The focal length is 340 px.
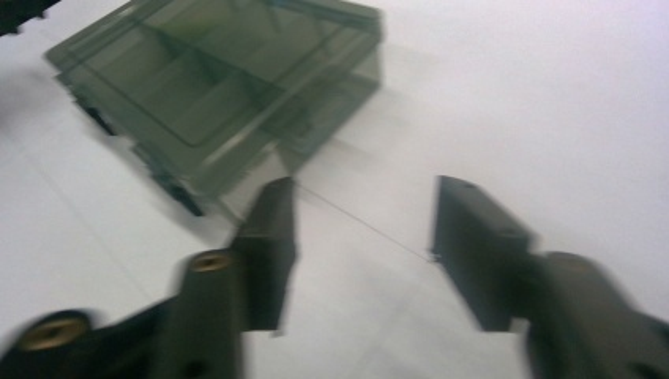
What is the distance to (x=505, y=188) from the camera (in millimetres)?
162

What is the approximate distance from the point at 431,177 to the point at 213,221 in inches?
4.68

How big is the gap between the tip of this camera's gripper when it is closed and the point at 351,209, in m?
0.062

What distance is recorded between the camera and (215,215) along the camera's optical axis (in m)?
0.190

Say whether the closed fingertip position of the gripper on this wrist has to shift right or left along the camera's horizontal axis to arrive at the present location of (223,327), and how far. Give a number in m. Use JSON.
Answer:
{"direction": "left", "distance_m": 0.026}

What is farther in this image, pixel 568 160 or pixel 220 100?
pixel 220 100

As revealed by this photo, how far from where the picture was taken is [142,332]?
0.061 metres

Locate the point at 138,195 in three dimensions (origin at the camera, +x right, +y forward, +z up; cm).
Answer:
(-12.2, 21.3, -0.4)

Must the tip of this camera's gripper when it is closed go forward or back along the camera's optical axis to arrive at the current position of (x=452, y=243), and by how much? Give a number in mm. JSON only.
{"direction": "back", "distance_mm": 19}

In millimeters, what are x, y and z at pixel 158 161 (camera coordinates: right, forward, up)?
(-82, 161, 13)

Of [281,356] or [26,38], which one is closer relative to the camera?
[281,356]

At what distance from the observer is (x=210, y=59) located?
0.208 meters

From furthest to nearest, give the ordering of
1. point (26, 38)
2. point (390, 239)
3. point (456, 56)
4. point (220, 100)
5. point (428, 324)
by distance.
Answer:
point (26, 38) → point (456, 56) → point (220, 100) → point (390, 239) → point (428, 324)

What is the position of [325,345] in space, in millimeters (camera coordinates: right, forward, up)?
(-3, 142, -65)

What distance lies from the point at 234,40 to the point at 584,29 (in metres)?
0.219

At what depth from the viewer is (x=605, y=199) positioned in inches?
5.84

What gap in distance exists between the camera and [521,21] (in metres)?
0.223

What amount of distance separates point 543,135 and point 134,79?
0.258 m

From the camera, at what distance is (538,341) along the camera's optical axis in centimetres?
6.3

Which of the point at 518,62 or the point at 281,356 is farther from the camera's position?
the point at 518,62

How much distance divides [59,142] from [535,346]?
0.326 metres

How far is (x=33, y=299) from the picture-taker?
18.7 centimetres

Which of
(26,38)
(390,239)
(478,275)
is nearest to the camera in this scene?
(478,275)

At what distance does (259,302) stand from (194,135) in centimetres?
10.2

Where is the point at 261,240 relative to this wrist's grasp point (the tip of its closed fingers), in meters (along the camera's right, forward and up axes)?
(-0.025, -0.038, -0.005)

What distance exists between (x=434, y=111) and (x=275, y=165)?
96 millimetres

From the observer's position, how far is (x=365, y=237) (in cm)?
16.4
